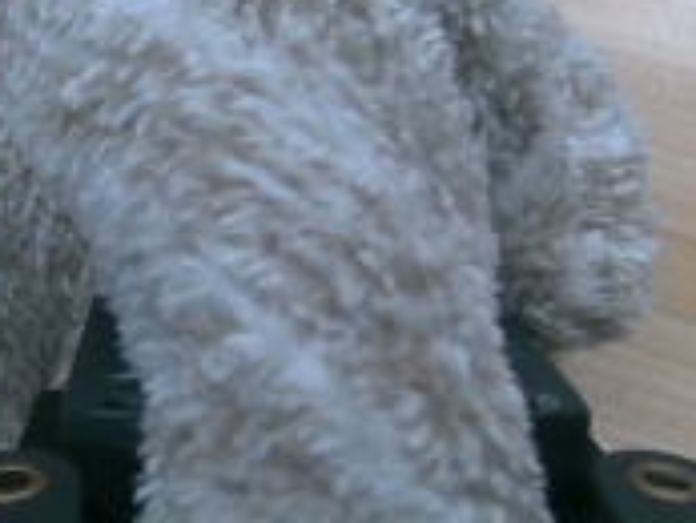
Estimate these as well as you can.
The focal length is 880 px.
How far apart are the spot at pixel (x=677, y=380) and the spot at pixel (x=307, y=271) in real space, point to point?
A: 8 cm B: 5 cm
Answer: A
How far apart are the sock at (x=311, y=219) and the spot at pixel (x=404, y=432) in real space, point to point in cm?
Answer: 2 cm
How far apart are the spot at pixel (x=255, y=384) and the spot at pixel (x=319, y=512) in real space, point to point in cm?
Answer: 1 cm
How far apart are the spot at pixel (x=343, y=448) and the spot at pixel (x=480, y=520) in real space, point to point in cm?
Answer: 1 cm
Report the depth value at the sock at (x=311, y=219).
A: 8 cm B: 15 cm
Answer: A
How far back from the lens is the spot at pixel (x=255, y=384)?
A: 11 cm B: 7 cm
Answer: B
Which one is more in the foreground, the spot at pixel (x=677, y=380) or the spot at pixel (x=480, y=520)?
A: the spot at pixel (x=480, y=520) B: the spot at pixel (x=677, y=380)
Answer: A
